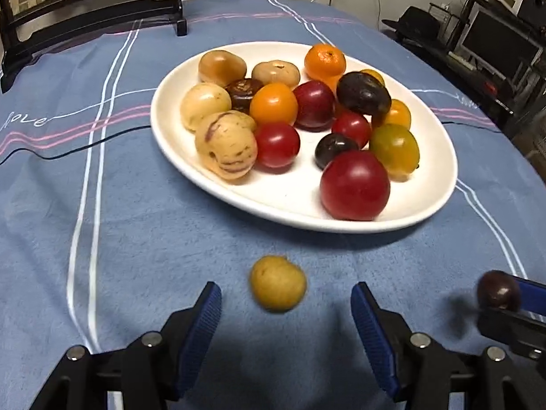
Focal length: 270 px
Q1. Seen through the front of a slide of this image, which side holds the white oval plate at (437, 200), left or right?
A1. right

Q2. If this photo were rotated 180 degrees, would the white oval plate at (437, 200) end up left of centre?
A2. yes

